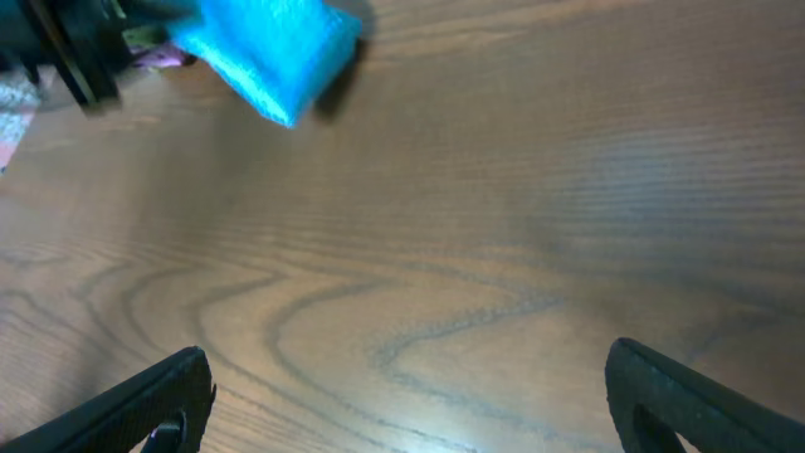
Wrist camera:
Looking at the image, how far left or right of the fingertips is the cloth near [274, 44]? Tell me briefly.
4 inches to the left, approximately.
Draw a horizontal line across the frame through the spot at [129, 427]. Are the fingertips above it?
Yes.
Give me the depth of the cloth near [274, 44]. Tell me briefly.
About 12 inches.
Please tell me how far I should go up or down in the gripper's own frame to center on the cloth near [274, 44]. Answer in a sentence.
Jog 3 inches up.
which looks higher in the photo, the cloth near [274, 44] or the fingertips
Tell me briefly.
The cloth near [274, 44] is higher in the photo.
